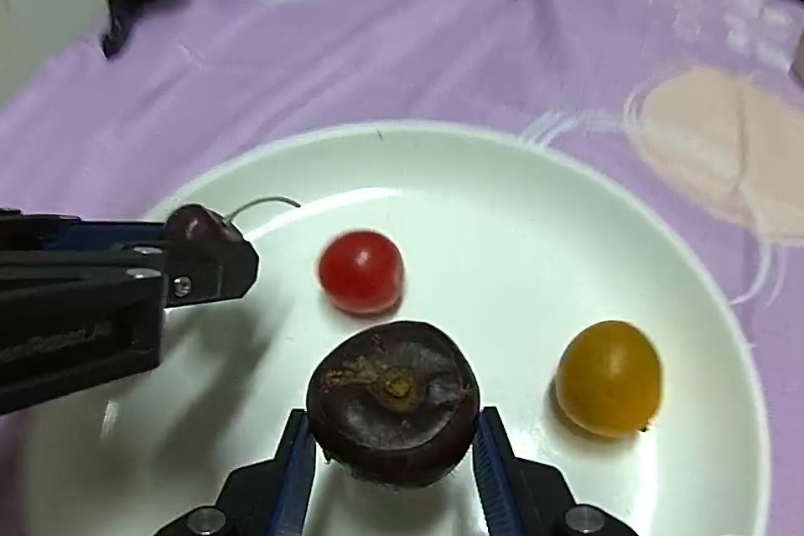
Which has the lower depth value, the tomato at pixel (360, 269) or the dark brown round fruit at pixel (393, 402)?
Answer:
The dark brown round fruit
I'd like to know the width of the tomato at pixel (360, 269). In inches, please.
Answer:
Approx. 1.2 in
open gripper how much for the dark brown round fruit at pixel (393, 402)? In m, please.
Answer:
Approx. 0.038 m
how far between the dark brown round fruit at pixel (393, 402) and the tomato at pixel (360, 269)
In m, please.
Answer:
Approx. 0.078 m
